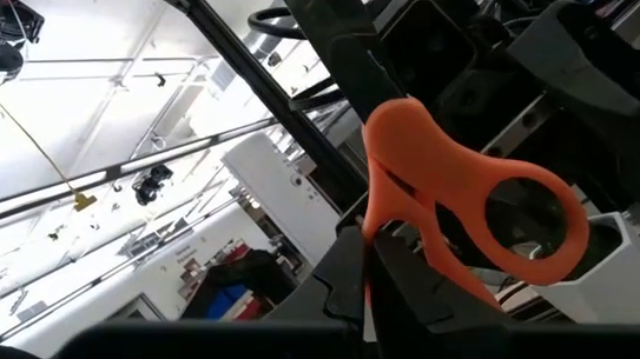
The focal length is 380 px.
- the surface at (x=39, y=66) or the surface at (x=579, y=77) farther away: The surface at (x=39, y=66).
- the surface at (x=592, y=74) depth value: 13.2 centimetres.
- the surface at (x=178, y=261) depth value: 490.6 centimetres.
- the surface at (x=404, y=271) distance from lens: 7.7 centimetres.
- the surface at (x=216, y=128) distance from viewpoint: 419.2 centimetres.
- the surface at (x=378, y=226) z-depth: 9.8 centimetres.
